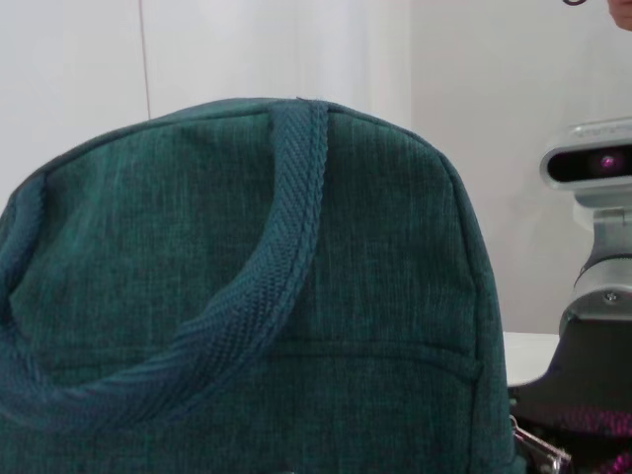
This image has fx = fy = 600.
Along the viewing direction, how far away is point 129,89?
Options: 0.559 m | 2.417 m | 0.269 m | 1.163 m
0.559 m

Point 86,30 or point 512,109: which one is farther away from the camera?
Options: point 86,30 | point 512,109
point 512,109

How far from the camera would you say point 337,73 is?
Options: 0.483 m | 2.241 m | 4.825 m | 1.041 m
1.041 m

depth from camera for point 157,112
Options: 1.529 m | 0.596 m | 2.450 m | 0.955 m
0.596 m

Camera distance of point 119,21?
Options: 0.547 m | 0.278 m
0.547 m

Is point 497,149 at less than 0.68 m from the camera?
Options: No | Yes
No

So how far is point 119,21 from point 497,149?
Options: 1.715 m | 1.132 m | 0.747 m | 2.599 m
1.132 m

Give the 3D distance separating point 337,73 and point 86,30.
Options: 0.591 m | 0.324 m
0.591 m

